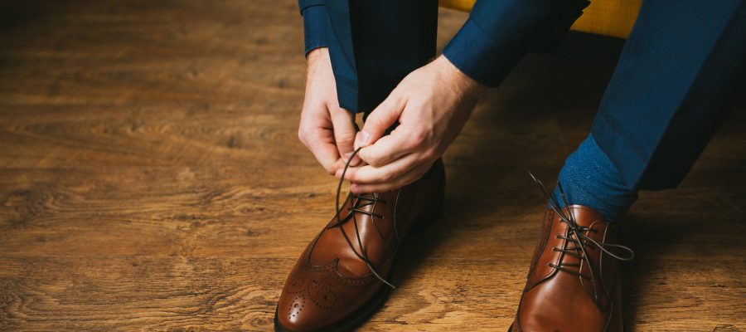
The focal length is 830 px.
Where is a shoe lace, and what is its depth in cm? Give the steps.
Pixel: (351, 216)
Endpoints: (345, 163), (385, 284)
Apparent size = √((385 - 345)² + (284 - 163)²) = 127 px
Real size ≈ 15.6 cm
Distance from the camera = focal length · real size / apparent size = 830 · 15.6 / 127 = 102.0 cm
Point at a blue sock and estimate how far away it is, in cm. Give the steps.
Pixel: (594, 183)
Endpoints: (568, 157), (625, 212)
Apparent size = √((625 - 568)² + (212 - 157)²) = 79 px
Real size ≈ 9.0 cm
Distance from the camera = focal length · real size / apparent size = 830 · 9.0 / 79 = 94.6 cm
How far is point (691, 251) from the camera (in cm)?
108.9
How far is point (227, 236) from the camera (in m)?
1.139
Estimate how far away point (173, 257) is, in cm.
110.6
